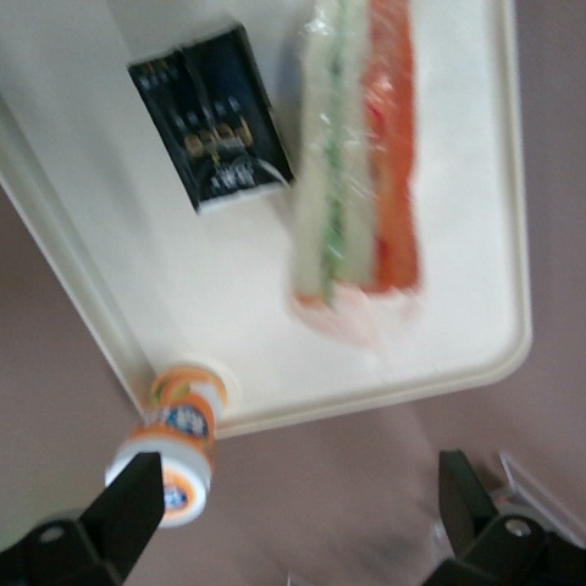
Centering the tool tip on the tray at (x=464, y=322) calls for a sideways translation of 93 mm right.
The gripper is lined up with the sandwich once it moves 18 mm right and 103 mm up.
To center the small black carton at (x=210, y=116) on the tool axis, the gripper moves 47 mm left and 126 mm up.
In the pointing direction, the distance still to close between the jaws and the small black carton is 75 mm.
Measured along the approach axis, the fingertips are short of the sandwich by 57 mm.
